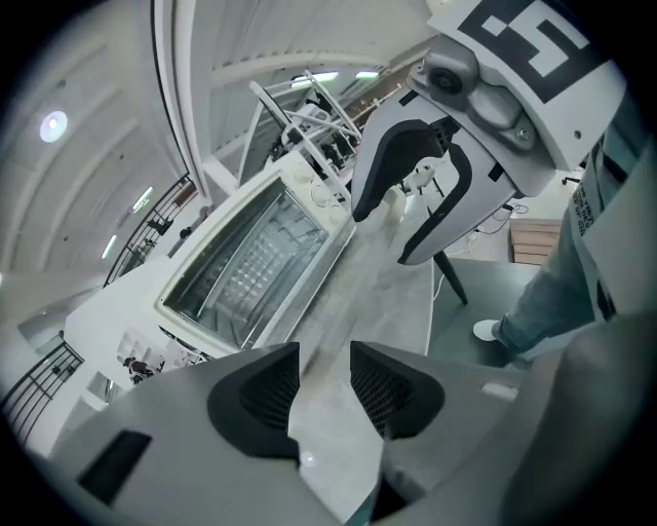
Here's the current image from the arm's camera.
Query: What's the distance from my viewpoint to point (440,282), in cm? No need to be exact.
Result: 84 centimetres
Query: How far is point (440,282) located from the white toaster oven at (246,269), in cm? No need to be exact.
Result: 104 centimetres
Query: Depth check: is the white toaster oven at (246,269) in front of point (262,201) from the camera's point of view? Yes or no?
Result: No
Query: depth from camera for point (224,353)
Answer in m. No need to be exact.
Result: 0.21 metres
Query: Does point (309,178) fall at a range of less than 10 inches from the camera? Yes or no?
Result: No
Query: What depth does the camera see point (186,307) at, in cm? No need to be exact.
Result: 21 centimetres
